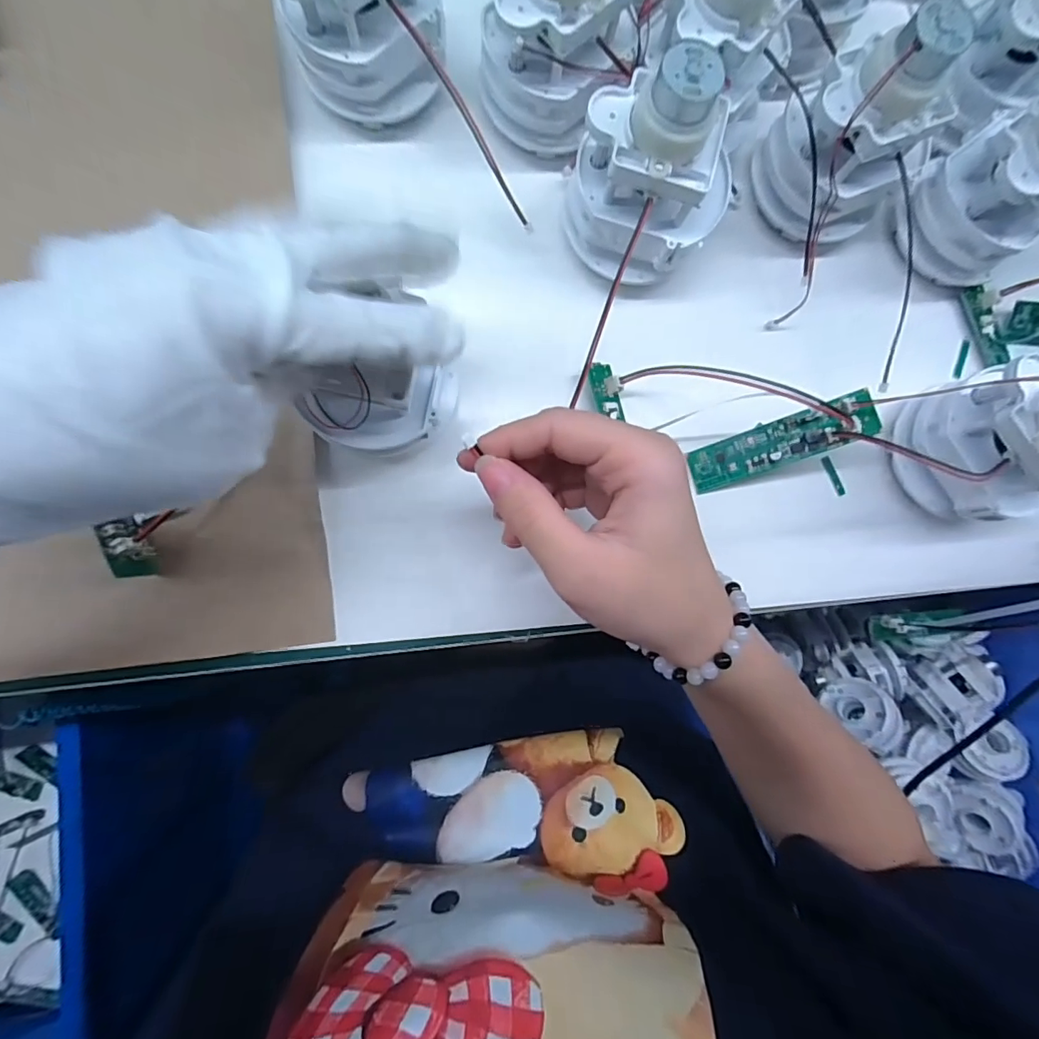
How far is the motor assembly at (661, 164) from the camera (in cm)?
22.0
